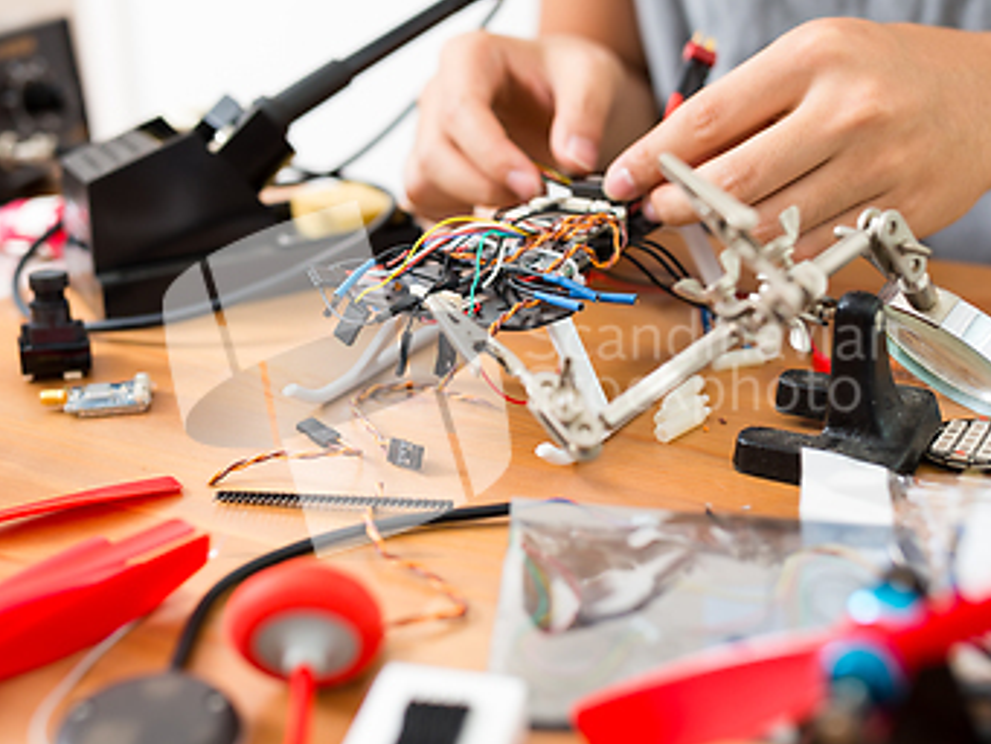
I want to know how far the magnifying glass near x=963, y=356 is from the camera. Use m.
0.453 m
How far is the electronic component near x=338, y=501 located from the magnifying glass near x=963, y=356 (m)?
0.228 m
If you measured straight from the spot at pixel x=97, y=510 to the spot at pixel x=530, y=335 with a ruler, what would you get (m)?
0.159 m
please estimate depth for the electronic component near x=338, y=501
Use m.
0.420 m
